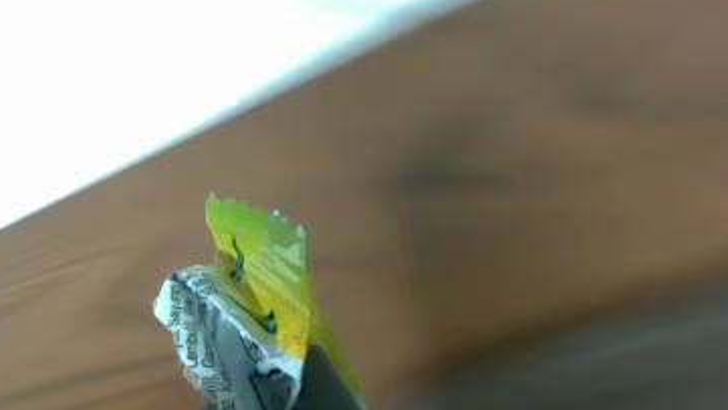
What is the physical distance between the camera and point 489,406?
30.5 cm

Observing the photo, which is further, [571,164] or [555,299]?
[571,164]

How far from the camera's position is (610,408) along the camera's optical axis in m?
0.294

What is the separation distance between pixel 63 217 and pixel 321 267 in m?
0.202

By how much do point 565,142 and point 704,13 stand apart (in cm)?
9.9

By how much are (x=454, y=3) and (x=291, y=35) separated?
103 millimetres

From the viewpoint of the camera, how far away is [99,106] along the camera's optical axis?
1.258ft

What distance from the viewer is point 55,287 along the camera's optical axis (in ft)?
1.354

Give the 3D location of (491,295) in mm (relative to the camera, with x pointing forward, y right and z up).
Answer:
(329, 59, -42)

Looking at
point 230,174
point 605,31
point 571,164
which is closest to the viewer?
point 571,164

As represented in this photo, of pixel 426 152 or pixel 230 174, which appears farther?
pixel 230 174

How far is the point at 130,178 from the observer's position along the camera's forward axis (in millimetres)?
432

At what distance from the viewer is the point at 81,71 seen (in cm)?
35.8

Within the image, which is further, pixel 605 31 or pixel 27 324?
pixel 27 324

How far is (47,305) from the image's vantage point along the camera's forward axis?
16.06 inches

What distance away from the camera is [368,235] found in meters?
0.361

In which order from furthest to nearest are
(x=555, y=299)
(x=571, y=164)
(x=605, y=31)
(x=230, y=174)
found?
(x=230, y=174) > (x=605, y=31) > (x=571, y=164) > (x=555, y=299)

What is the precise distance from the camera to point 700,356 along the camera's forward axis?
29.2 centimetres

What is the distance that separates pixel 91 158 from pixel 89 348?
12.5cm

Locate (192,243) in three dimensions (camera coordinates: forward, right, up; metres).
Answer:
(0.394, -0.105, -0.023)

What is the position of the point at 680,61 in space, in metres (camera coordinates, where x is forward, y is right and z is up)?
(0.349, 0.158, 0.073)

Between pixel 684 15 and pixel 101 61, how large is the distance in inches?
12.48

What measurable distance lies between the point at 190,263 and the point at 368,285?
0.113 meters
